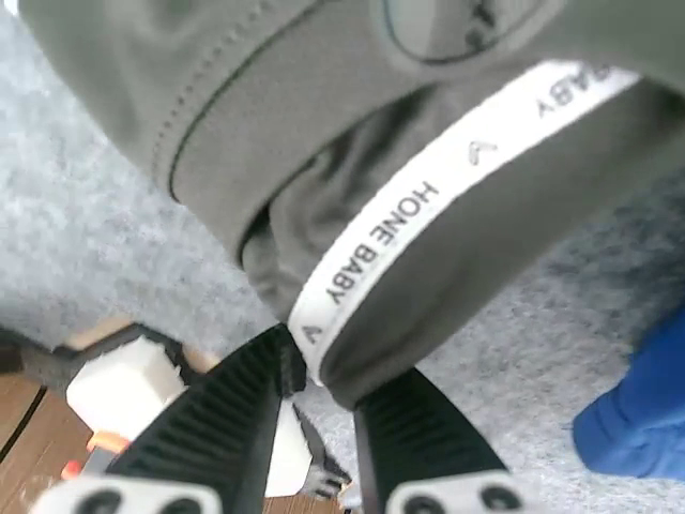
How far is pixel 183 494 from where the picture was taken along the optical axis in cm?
7.3

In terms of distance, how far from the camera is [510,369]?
15.2 centimetres

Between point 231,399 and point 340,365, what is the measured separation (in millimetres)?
24

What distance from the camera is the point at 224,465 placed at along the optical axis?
0.083 m

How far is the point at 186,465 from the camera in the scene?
8.2 cm

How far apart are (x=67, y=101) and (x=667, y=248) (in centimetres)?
15.0

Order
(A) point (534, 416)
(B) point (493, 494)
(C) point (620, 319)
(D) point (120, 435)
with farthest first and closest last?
(D) point (120, 435), (A) point (534, 416), (C) point (620, 319), (B) point (493, 494)

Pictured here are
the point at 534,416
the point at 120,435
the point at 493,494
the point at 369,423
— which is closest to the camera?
the point at 493,494

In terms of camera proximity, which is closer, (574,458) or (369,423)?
(369,423)

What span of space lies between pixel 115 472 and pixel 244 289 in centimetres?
8.2

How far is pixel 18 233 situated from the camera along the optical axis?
164 millimetres

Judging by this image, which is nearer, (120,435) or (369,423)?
(369,423)

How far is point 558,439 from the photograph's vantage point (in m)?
0.171

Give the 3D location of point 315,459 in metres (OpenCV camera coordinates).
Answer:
(-0.010, 0.094, 0.221)

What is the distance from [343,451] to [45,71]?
17.3 centimetres

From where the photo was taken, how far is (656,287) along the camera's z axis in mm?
120

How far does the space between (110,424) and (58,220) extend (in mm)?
107

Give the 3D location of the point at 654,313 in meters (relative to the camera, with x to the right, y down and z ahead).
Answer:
(0.081, 0.016, 0.125)

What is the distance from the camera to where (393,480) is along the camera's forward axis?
8.1 centimetres

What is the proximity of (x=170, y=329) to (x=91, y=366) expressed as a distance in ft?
0.165

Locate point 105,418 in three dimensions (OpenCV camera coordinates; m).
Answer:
(-0.101, 0.072, 0.213)

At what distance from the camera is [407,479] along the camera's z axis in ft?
0.267
